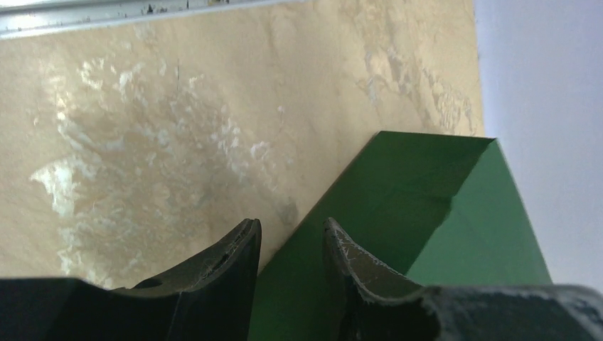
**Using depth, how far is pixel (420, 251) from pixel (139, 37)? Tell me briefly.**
Best guess: 16.3 centimeters.

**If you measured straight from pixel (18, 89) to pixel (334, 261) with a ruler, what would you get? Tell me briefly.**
Roughly 13.8 centimeters.

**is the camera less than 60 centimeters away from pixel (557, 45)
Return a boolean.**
True

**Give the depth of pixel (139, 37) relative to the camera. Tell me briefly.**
About 13.9 centimeters from the camera.

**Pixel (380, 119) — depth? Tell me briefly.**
It's about 22.3 centimeters away.

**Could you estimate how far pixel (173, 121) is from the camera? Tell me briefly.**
Roughly 15.0 centimeters.

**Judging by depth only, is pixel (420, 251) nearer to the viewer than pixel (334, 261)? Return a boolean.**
False

